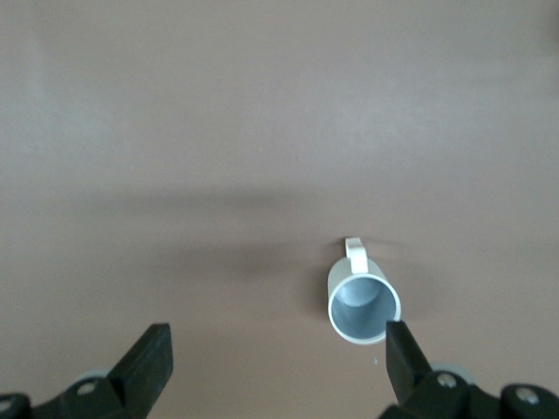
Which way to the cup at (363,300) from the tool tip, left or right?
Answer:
right
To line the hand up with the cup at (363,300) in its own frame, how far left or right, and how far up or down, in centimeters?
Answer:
9.5 centimeters to the right, 12.4 centimeters down
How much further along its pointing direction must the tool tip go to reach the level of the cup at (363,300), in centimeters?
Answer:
32.1 centimeters
